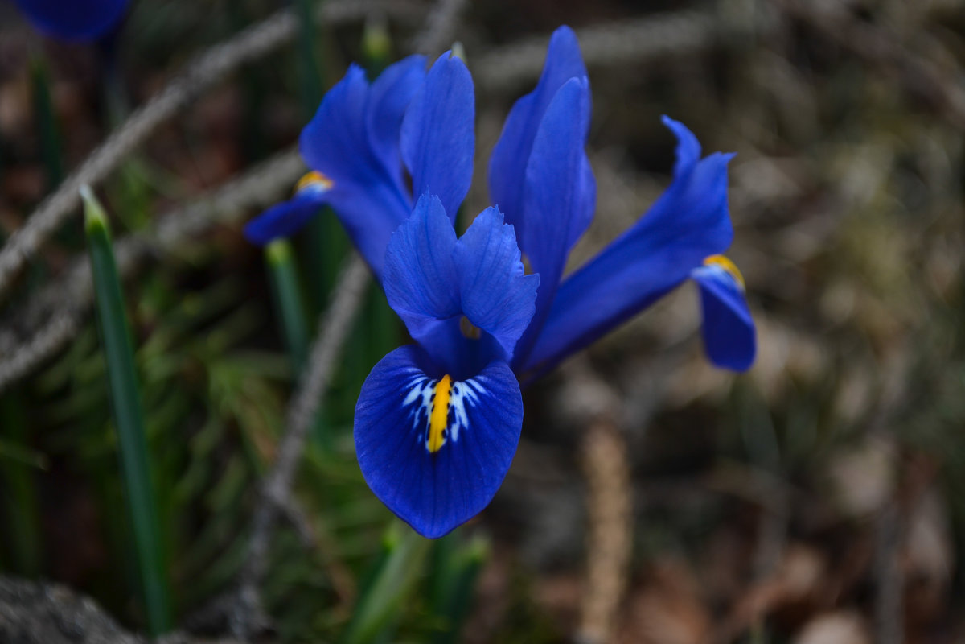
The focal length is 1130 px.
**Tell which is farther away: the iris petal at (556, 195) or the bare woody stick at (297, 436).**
bare woody stick

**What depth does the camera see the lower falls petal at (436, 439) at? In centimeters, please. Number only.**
13.4

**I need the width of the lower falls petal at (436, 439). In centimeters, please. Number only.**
2.2

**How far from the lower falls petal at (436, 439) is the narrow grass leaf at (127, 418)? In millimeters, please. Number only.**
50

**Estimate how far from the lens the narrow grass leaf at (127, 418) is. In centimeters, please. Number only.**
15.8

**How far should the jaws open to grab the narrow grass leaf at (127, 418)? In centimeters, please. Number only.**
0.4

